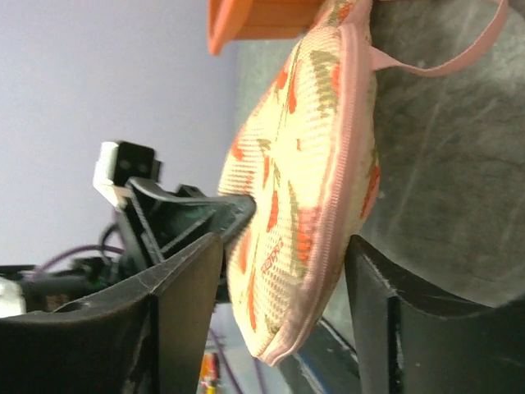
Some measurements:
- remaining stroke from the fingertips to the orange bin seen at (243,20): 229 millimetres.
- the orange bin left-right offset from the fingertips: 41 millimetres left.
